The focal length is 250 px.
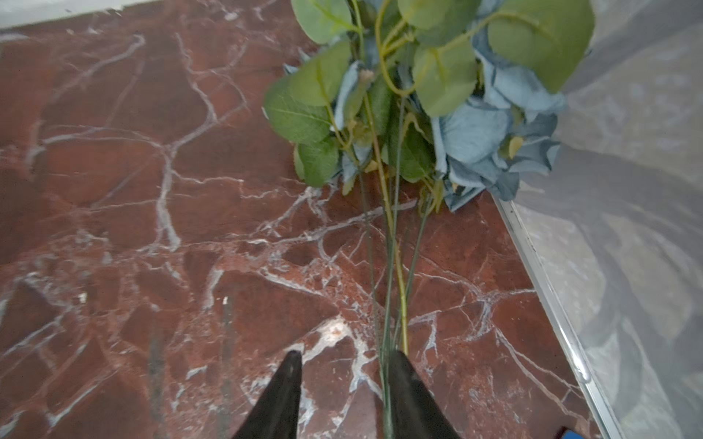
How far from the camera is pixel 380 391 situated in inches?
7.40

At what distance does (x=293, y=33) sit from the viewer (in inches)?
9.62

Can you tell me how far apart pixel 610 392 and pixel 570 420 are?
79 mm

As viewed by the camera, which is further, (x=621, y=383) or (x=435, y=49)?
(x=621, y=383)

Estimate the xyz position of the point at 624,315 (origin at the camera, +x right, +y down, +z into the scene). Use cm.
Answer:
(23.6, 7.3, 20.6)

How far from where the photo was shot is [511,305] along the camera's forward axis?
21.0 centimetres

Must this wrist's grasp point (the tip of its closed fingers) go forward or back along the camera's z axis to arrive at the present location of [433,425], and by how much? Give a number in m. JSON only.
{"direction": "back", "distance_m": 0.035}

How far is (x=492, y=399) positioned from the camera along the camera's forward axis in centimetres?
19.4

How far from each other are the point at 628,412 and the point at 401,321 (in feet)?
0.751

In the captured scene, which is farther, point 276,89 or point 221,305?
point 221,305

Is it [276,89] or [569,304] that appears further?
[569,304]

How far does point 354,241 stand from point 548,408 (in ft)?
0.649

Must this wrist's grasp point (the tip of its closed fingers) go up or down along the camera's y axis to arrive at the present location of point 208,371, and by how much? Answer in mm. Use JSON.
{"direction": "down", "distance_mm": 53}

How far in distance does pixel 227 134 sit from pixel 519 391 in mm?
315

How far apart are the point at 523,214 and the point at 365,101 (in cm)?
21.2

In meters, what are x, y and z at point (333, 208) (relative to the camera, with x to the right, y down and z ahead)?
(-0.008, -0.010, 0.213)

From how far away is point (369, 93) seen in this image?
0.158 m

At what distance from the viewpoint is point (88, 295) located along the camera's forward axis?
0.185 m

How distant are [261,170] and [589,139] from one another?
26.7cm

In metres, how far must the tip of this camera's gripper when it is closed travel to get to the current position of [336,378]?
0.111

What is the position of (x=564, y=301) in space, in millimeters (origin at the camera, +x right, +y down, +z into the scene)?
(215, 73, 238)

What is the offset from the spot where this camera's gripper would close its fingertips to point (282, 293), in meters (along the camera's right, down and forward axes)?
(-0.047, 0.003, 0.102)

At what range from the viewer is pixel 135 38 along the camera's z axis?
9.01 inches

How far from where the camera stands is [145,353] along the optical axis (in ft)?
0.592

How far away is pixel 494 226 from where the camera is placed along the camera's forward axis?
0.223 metres

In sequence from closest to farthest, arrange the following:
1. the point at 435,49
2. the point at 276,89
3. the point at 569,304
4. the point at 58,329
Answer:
the point at 435,49
the point at 276,89
the point at 58,329
the point at 569,304

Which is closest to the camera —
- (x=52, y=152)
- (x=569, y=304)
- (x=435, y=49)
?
(x=435, y=49)
